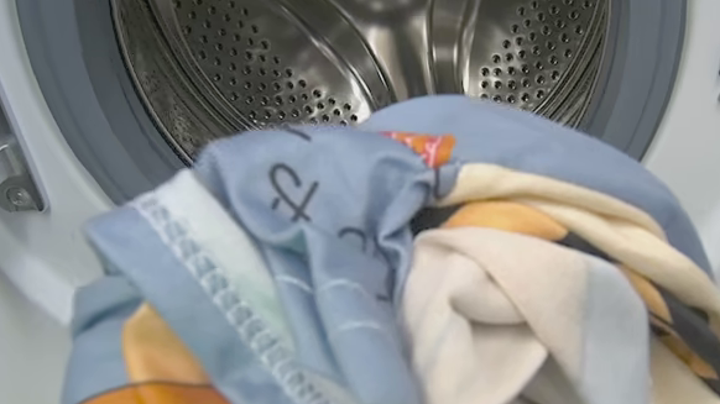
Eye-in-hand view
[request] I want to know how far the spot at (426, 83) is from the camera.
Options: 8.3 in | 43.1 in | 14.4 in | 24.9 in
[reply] 24.9 in
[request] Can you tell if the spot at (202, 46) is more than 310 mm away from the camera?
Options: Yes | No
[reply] Yes
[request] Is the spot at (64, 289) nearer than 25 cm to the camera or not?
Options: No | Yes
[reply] No
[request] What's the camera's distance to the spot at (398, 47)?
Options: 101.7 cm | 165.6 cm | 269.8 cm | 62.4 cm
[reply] 62.4 cm
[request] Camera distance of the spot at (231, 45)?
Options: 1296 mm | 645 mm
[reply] 645 mm
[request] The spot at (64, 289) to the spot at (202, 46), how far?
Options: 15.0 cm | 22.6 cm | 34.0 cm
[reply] 34.0 cm
